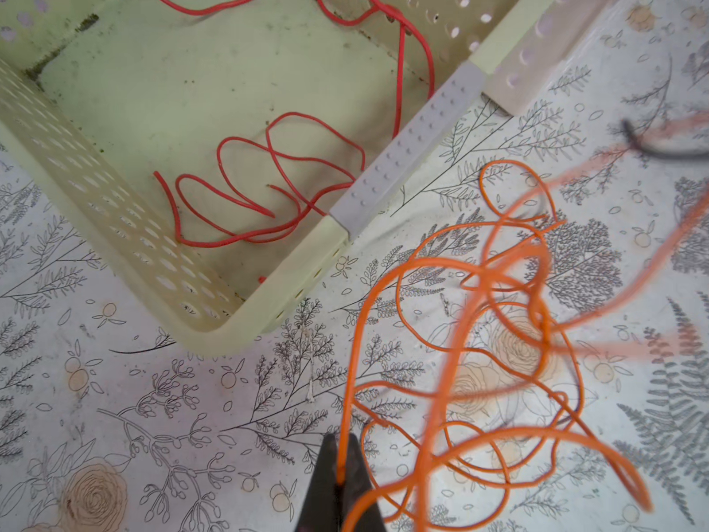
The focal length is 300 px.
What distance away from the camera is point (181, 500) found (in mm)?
157

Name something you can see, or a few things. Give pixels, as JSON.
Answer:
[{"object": "orange cable", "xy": [352, 385]}, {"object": "reddish cable", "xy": [398, 92]}]

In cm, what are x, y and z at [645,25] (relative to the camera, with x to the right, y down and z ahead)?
(20.3, -15.7, 22.6)

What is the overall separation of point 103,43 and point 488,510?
38.9 cm

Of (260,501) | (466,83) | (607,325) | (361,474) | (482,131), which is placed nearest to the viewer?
(361,474)

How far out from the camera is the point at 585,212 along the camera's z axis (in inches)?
7.69

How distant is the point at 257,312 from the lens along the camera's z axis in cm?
9.8

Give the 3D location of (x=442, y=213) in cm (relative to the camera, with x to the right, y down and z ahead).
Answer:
(5.6, -3.1, 19.5)

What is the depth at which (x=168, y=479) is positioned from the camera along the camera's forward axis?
160 mm

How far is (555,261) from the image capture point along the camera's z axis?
7.41 inches

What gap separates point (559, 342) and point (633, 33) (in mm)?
212

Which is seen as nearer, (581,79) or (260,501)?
(260,501)

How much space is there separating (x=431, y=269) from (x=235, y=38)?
0.212 meters

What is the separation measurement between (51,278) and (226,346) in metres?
0.182

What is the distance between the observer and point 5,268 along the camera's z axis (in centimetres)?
18.7

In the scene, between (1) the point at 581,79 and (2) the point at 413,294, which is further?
(1) the point at 581,79

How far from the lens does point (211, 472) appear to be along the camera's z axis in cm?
16.1

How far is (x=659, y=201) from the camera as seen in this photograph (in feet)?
0.646
